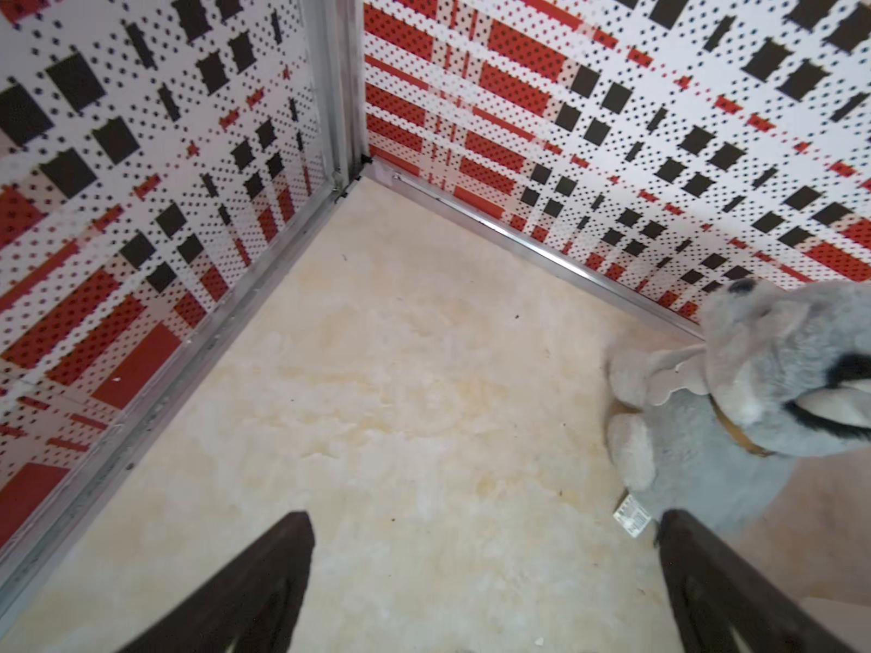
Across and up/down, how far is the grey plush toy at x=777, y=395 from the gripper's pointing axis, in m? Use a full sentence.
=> It's 0.174 m right and 0.047 m down in the gripper's frame.
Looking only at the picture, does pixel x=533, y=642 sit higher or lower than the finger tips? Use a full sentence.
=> In the picture, pixel x=533, y=642 appears lower than the finger tips.
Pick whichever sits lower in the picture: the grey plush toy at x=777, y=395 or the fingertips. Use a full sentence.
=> The fingertips are lower in the picture.
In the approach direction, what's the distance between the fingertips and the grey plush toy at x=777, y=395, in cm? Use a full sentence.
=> The along-axis distance from the fingertips to the grey plush toy at x=777, y=395 works out to 11.4 cm.
